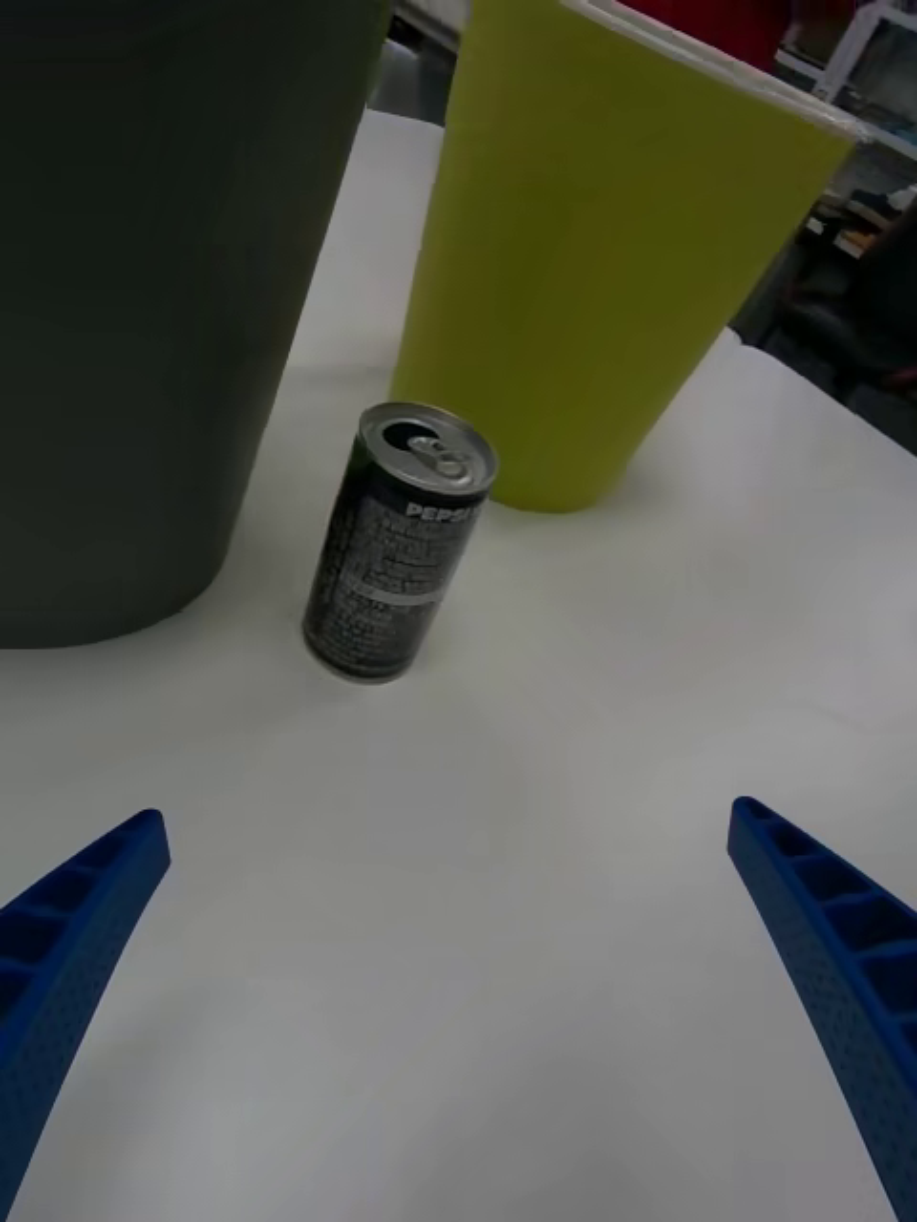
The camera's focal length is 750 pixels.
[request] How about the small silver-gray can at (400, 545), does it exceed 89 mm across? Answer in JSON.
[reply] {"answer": false}
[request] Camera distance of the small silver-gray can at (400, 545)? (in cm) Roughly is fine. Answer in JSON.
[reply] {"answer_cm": 27}
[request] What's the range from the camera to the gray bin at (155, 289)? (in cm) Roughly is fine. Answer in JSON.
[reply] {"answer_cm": 19}
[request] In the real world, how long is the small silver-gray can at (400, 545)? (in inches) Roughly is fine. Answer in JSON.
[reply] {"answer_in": 5}
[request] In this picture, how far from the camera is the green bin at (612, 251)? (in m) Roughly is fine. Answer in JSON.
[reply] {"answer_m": 0.33}
